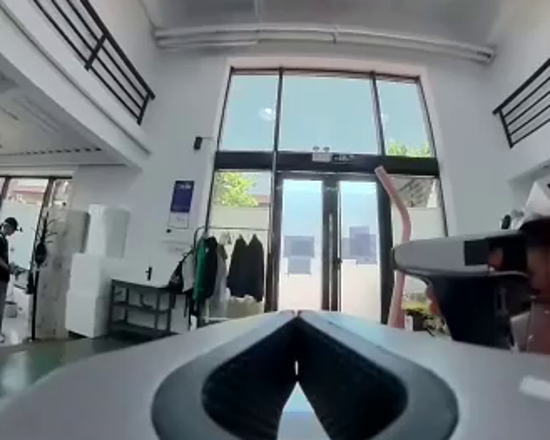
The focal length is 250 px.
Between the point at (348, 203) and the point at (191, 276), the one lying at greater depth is the point at (348, 203).
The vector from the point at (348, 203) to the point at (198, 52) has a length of 3.97 meters.
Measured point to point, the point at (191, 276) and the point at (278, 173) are 1.96 meters apart.
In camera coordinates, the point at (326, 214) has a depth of 3.76 meters.
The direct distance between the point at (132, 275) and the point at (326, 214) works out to 2.96 meters.
